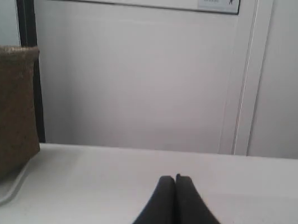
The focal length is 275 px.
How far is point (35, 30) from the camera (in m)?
0.942
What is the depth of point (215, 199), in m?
0.557
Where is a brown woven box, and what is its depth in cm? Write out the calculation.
Pixel: (13, 107)
Edge pixels: (16, 46), (16, 168)
Apparent size = 168 - 46 = 122 px
Actual size ≈ 25.3 cm
Distance from the camera = focal length · actual size / apparent size = 275 · 25.3 / 122 = 57.0 cm
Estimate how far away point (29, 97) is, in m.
0.578
